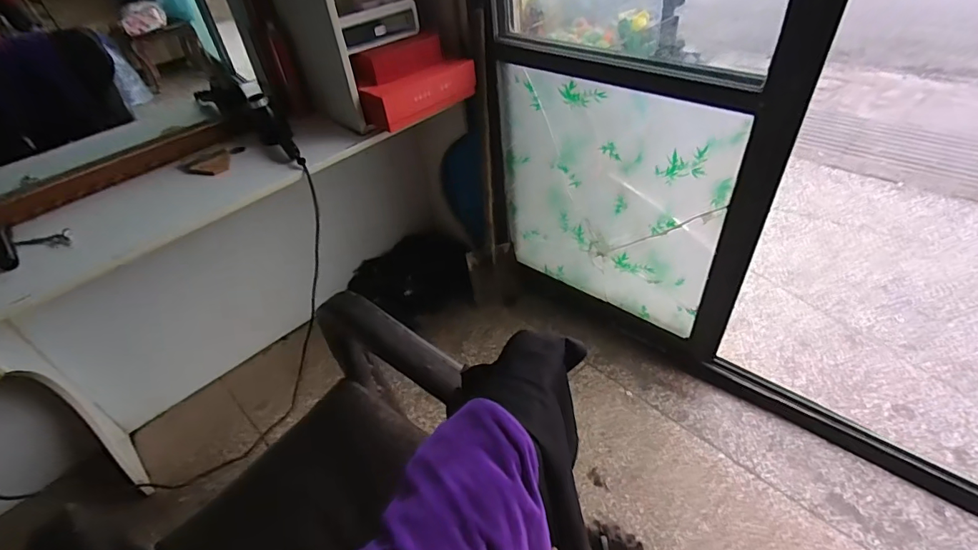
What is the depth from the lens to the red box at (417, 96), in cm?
137.5
